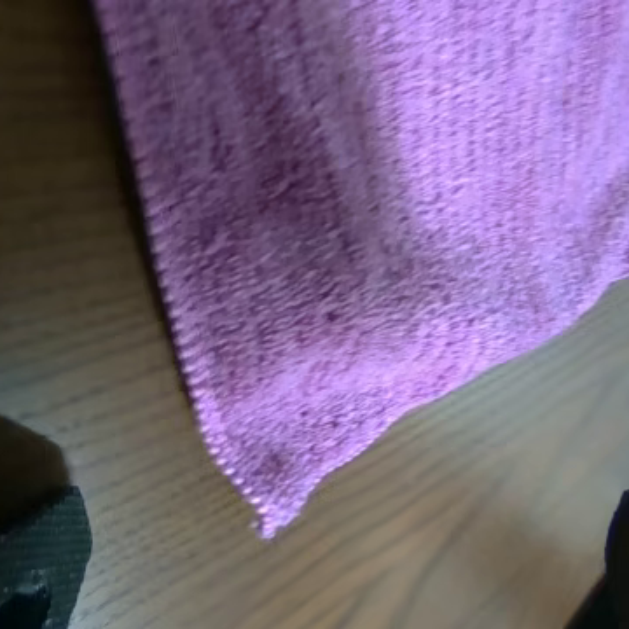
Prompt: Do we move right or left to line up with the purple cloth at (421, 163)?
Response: right

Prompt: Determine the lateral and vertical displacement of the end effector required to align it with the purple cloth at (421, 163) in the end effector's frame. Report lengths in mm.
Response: 20 mm right; 44 mm up

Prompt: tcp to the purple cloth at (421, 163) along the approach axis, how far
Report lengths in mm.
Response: about 71 mm

